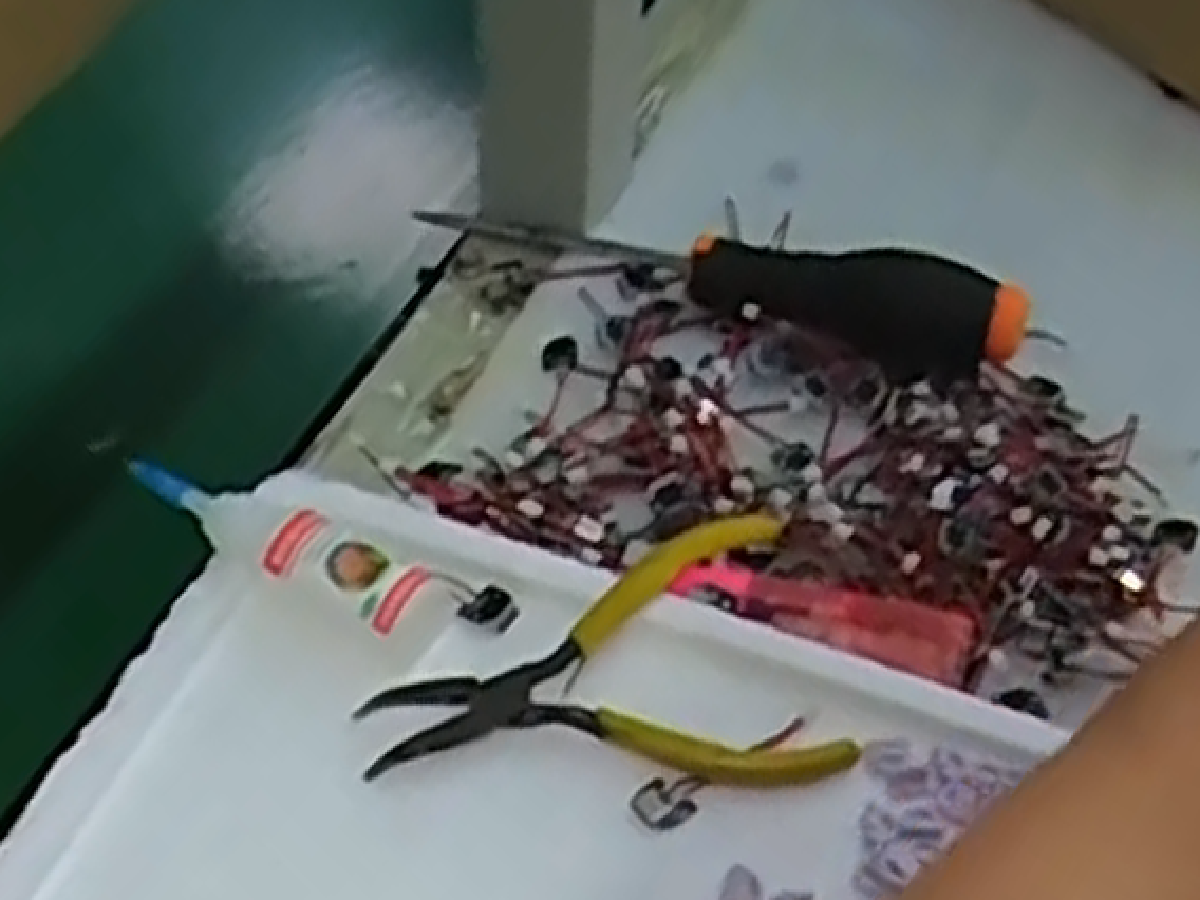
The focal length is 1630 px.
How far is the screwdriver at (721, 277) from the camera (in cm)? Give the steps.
Edges: (448, 214), (951, 376)
True size across the line of sight ~ 16.3 cm
Apparent size = sqrt((951 - 448)**2 + (376 - 214)**2) = 528 px
Depth = focal length * true size / apparent size = 1630 * 16.3 / 528 = 50.3 cm
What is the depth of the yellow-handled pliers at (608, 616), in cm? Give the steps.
Edges: (356, 712), (859, 753)
True size across the line of sight ~ 12.3 cm
Apparent size = sqrt((859 - 356)**2 + (753 - 712)**2) = 505 px
Depth = focal length * true size / apparent size = 1630 * 12.3 / 505 = 39.7 cm
